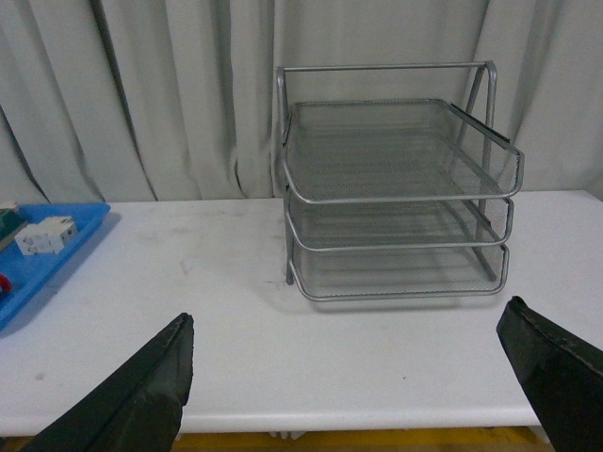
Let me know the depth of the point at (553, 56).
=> 58.4 cm
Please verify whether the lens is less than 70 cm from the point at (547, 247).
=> yes
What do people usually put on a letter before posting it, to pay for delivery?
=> A postage stamp
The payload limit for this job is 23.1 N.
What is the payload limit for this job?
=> 23.1 N
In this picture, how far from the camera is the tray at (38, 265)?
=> 57.1 cm
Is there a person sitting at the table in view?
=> No, nobody can be seen at the table.
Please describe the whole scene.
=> A three-tier metal mesh rack stands on a white table in front of pale grey curtains. A blue tray holding a few small items is partly in view at the left edge. Two dark gripper fingers reach in from the lower corners.
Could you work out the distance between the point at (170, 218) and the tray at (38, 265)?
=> 21.0 cm
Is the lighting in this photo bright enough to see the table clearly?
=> Yes, it's well lit.
